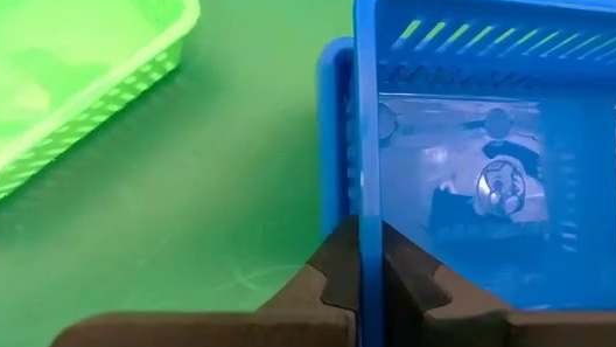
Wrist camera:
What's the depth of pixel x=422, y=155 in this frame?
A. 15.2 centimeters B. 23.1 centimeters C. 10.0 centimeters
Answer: A
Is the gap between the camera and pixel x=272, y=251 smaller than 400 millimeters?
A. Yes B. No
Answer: A
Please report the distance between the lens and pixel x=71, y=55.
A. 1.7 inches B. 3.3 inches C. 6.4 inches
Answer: C
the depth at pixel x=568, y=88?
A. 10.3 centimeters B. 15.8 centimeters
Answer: B
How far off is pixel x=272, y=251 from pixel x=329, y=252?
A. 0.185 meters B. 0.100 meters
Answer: B
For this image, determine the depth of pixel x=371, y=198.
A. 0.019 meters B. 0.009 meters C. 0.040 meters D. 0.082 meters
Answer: D
